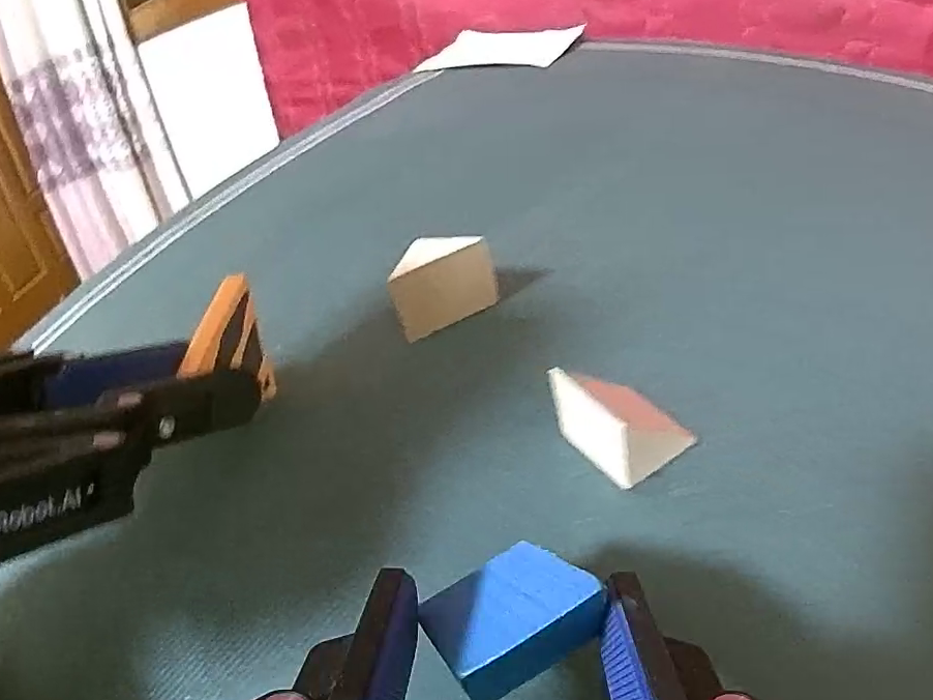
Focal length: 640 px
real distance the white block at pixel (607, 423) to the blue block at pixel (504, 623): 0.073 metres.
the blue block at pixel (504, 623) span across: 0.028 metres.
